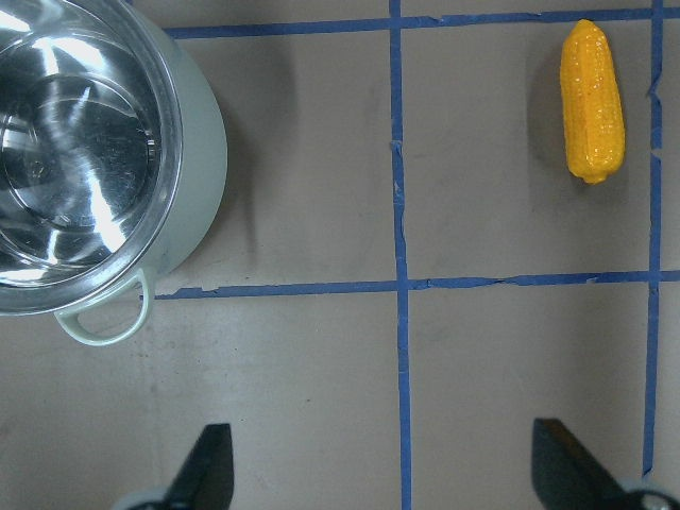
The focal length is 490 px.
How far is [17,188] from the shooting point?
16.40 inches

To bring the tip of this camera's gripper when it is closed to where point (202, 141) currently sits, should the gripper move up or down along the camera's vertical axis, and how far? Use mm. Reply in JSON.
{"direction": "up", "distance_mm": 143}

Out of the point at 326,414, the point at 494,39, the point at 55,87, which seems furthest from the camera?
the point at 326,414

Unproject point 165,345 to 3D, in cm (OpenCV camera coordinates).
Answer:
(-17.5, 9.1, 47.4)

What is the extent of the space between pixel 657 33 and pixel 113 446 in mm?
646

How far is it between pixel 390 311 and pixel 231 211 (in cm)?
17.8

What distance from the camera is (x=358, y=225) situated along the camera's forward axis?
461 millimetres

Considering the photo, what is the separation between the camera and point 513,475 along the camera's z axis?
48.2 cm

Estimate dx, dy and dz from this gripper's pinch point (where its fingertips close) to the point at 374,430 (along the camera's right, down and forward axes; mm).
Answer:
(17, 115, 320)

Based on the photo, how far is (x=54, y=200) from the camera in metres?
0.42

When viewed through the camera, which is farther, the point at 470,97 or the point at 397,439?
the point at 397,439

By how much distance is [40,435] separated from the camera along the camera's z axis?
1.585ft

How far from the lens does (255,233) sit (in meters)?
0.46

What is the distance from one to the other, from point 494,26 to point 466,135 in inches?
3.94

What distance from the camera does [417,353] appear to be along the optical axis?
18.58 inches

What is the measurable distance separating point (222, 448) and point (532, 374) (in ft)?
1.33

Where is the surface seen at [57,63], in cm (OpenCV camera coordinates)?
(-23.4, -15.3, 39.6)

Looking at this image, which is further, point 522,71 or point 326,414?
point 326,414

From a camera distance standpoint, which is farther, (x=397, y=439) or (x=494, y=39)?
(x=397, y=439)

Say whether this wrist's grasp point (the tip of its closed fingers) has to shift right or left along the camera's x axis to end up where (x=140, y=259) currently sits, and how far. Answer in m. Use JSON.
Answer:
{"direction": "left", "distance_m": 0.152}

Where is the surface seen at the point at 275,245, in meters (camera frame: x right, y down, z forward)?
(-0.067, -0.005, 0.464)

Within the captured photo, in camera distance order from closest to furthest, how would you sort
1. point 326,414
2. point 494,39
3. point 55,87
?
point 55,87 → point 494,39 → point 326,414

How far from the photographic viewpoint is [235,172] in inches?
18.02

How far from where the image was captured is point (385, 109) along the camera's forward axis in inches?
17.76

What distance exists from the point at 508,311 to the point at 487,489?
0.18 metres

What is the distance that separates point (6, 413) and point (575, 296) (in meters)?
0.56

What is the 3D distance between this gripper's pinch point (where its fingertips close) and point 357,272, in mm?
308
